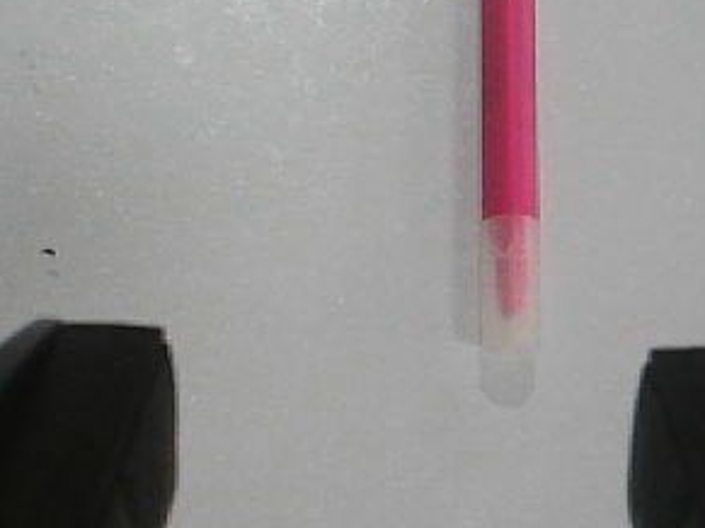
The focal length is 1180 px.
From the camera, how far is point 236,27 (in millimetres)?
330

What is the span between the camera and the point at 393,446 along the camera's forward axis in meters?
0.31

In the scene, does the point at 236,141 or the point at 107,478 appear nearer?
the point at 107,478

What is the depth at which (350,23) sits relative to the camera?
1.091 feet

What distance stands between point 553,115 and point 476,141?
0.078ft

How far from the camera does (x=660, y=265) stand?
325 mm

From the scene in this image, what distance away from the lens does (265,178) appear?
32.2 cm

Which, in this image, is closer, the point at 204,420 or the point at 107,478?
the point at 107,478

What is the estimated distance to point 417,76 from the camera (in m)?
0.33

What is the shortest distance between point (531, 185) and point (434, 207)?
27 millimetres

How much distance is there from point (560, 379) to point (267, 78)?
114 millimetres

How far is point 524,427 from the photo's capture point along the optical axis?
314 mm

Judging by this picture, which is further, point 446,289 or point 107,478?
point 446,289

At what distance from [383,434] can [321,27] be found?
0.11 m

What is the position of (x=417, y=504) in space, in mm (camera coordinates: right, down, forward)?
(17, 61, 309)

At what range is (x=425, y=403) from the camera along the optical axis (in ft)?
1.03

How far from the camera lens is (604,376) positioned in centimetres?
31.8

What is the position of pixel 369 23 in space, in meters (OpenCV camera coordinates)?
(0.005, -0.068, 0.333)

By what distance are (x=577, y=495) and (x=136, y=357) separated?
0.726 feet

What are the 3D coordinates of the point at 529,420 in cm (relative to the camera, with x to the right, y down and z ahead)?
(4.6, 4.1, 31.5)

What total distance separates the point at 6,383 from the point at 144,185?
8.61 inches
